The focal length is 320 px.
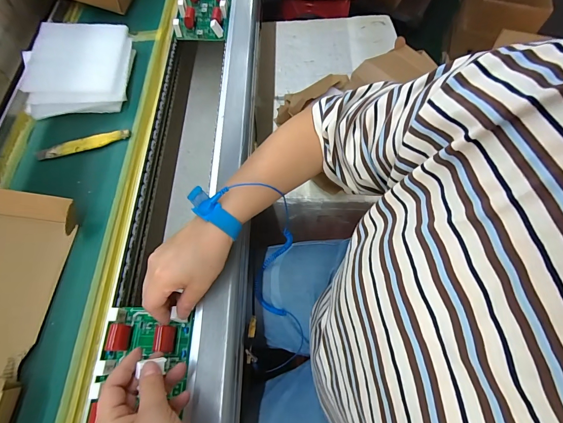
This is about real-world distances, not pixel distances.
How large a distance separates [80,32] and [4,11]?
0.272 m

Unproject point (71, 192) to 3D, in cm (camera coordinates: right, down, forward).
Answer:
(-28.4, -2.6, 43.2)

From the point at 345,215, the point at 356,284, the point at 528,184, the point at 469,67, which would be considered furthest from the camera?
the point at 345,215

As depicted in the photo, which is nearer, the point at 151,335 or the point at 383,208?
the point at 383,208

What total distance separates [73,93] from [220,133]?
0.213m

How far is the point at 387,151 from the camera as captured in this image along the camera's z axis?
0.291m

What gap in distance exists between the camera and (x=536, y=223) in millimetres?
178

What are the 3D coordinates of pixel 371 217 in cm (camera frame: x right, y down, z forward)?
(8.6, 0.5, 30.4)

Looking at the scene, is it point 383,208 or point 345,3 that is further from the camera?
point 345,3

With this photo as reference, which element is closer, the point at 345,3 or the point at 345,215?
the point at 345,215

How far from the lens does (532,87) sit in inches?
7.56

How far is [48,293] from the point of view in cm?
37.9

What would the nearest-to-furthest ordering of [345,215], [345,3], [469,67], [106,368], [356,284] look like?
[469,67], [356,284], [106,368], [345,215], [345,3]

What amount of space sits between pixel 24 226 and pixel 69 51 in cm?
27.0

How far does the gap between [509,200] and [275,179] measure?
22.8 centimetres

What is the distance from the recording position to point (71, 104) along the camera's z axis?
459 mm

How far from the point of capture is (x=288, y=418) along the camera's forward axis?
452 millimetres

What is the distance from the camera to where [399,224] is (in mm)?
261

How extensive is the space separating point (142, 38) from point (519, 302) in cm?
62.0

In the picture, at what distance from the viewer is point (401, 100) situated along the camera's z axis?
28.4 centimetres

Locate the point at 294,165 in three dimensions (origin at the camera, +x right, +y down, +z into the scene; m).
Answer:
(0.016, -0.054, 0.373)

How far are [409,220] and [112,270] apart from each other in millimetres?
343

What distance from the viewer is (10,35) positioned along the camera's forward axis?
0.627 m
